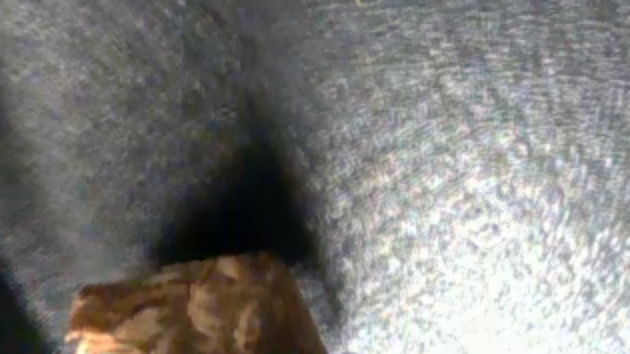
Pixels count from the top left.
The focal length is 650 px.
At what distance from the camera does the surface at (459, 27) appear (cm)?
Somewhere near 7.5 cm.
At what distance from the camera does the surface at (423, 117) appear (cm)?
8.2 cm or so.
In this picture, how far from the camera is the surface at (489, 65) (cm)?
Roughly 7.8 cm.
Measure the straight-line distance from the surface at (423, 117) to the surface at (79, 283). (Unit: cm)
About 5.3 cm apart.
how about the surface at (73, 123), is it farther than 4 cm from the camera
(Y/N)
Y
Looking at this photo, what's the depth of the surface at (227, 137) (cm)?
Around 8.2 cm.
